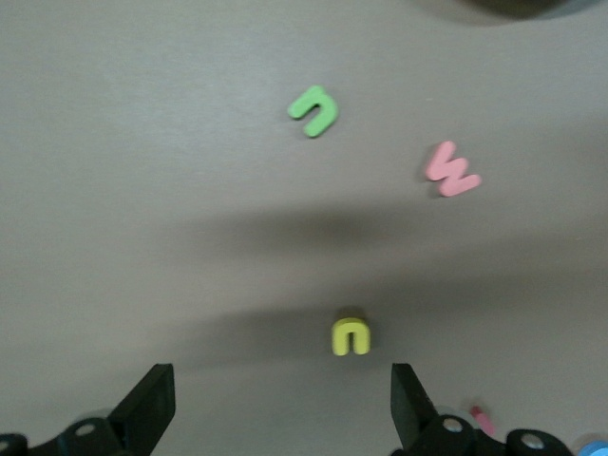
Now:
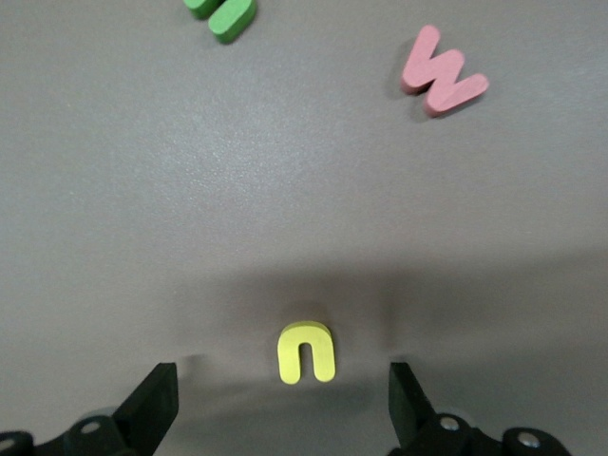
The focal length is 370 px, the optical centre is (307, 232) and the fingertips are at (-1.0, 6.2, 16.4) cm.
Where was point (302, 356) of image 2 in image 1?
[350, 339]
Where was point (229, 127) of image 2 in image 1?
[304, 190]
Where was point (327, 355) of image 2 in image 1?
[365, 339]
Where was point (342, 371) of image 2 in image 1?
[372, 348]
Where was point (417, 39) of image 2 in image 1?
[439, 149]
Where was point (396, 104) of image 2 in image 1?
[420, 186]
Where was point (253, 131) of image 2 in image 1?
[323, 195]
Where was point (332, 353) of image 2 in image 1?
[368, 338]
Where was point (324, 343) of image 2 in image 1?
[364, 332]
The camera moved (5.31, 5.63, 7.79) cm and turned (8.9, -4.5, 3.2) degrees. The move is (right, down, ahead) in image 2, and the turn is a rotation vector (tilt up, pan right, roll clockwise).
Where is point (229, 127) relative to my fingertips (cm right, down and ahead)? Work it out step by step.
In image 1: (304, 190)
Lens distortion: small
With the camera's turn undone = (304, 190) rotated by (-8.9, 4.5, -3.2) degrees = (332, 247)
Shift in y = 247 - 127 = 120 px
Pixels from centre = 247 - 232 = 15 px
Depth = (focal length * move down - pixels from centre * move ahead) / shift = (370 * 5.63 - 15 * 7.79) / 120 = (2083.1 - 116.85) / 120 = 1966.25 / 120 = 16.4 cm
Right of the camera = (x - centre x) * depth / focal length = (229 - 307) * 16.4 / 370 = -3.5 cm
Down from the camera = (y - centre y) * depth / focal length = (127 - 232) * 16.4 / 370 = -4.7 cm
Offset = (right, down, depth) - fingertips = (-3.5, -4.7, 16.4) - (-1.0, 6.2, 16.4) = (-2.5, -10.9, 0.0) cm
Between the fingers? no
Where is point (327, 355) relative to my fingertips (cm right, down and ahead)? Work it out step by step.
In image 1: (365, 339)
Lens distortion: small
With the camera's turn undone = (365, 339) rotated by (-8.9, 4.5, -3.2) degrees = (408, 403)
Shift in x = 408 - 327 = 81 px
Pixels from centre = 408 - 307 = 101 px
Depth = (focal length * move right - pixels from centre * move ahead) / shift = (370 * 5.31 - 101 * 7.79) / 81 = (1964.7 - 786.79) / 81 = 1177.91 / 81 = 14.5 cm
Right of the camera = (x - centre x) * depth / focal length = (327 - 307) * 14.5 / 370 = 0.8 cm
Down from the camera = (y - centre y) * depth / focal length = (355 - 232) * 14.5 / 370 = 4.8 cm
Offset = (right, down, depth) - fingertips = (0.8, 4.8, 14.5) - (-1.0, 6.2, 16.4) = (1.8, -1.4, -1.9) cm
Between the fingers? maybe
